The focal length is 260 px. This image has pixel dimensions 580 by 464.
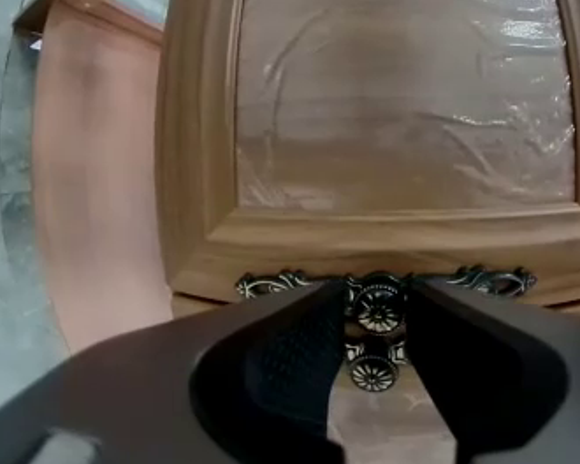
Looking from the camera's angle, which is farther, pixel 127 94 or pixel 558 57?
pixel 127 94

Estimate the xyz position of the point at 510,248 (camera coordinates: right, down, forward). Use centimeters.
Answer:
(9.6, 1.3, 9.5)

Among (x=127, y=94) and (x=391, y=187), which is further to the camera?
(x=127, y=94)

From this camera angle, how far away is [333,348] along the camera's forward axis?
0.345 ft

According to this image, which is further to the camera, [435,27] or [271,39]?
[271,39]

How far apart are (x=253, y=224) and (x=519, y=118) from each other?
0.437 ft

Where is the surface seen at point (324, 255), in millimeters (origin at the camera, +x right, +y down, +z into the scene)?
(15, 11, 124)

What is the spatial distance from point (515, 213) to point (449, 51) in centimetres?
8.1

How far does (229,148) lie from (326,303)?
86 millimetres

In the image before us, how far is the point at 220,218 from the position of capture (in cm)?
14.1

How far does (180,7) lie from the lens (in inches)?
4.84

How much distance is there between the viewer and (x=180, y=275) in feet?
0.512

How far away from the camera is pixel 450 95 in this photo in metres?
0.088

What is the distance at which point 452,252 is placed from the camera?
104 mm

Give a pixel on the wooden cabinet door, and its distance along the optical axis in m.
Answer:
(405, 65), 0.092 m

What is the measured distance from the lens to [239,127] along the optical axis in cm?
12.8

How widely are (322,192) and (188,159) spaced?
73 millimetres

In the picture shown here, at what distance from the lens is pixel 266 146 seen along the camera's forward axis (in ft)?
0.411
